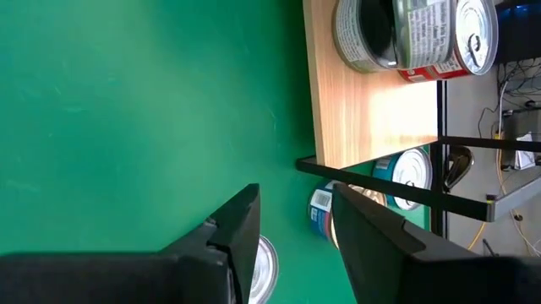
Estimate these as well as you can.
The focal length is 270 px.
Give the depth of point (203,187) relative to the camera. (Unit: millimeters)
Approximately 251 mm.
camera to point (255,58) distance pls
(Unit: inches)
Roughly 10.5 in.
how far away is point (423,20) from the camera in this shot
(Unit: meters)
Depth: 0.223 m.
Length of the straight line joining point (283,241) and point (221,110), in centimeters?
Best guess: 15.7 cm.
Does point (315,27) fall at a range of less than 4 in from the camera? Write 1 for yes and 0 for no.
0
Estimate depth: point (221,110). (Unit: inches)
The camera is 10.0 in from point (221,110).
